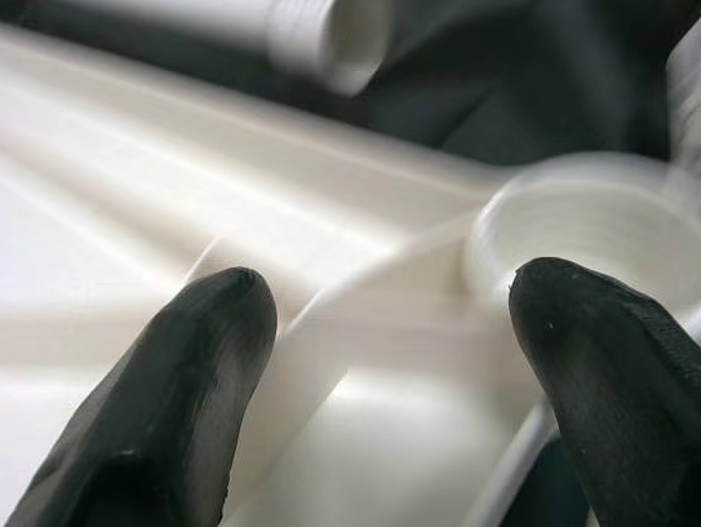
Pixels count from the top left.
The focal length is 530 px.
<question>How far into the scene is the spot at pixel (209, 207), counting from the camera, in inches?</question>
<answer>6.7 inches</answer>
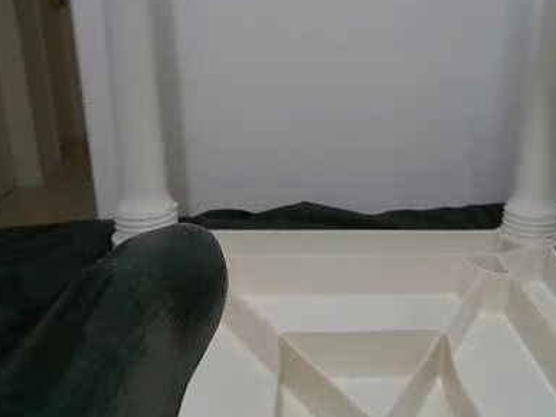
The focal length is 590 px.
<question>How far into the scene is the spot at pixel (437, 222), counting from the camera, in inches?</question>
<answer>22.3 inches</answer>
